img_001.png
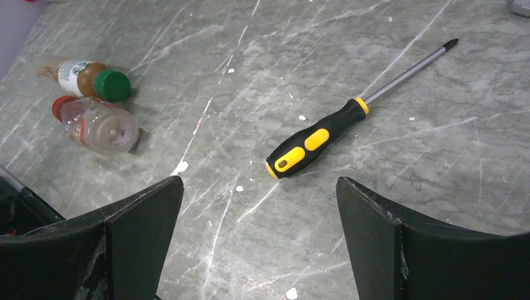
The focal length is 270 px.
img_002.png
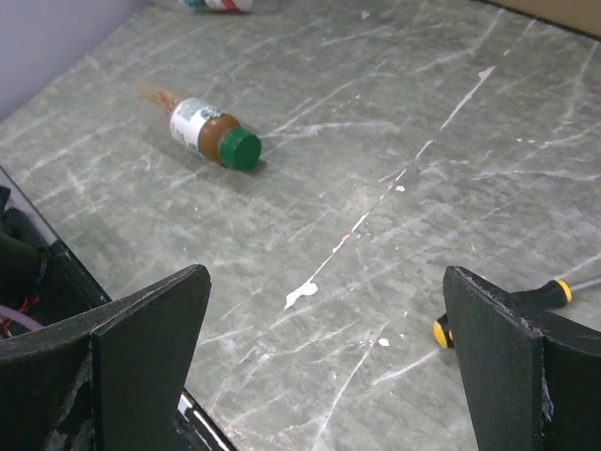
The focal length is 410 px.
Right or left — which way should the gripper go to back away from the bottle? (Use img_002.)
right
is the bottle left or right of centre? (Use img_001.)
left
